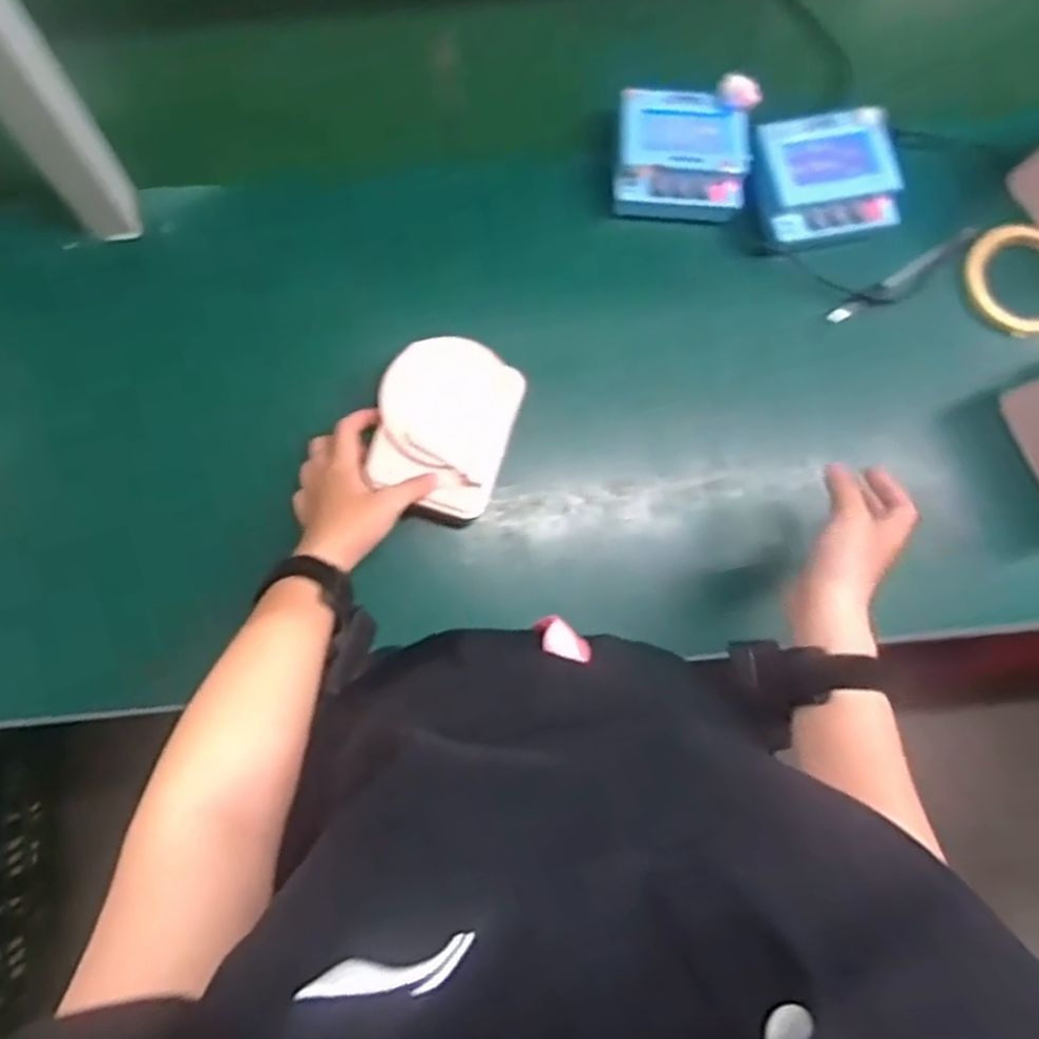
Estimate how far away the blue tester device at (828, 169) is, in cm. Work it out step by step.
Endpoints: (754, 190), (900, 165)
Physical span ~ 12.6 cm
Apparent span = sqrt((900 - 754)**2 + (190 - 165)**2) = 148 px
Focal length ~ 800 px
Distance = focal length * physical span / apparent span = 800 * 12.6 / 148 = 68.1 cm
